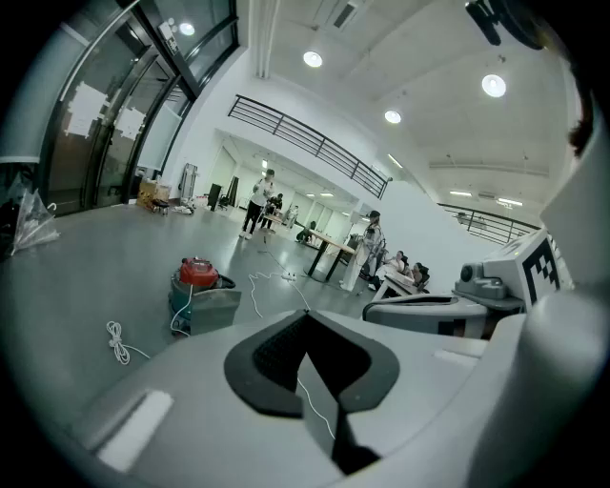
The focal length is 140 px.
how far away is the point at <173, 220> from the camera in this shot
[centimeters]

206

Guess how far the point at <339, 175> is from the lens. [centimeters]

480

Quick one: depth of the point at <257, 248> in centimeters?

283

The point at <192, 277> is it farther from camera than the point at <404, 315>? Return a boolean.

True

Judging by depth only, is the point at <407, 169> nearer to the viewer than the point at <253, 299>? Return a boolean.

False

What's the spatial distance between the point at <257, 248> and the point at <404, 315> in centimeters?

292

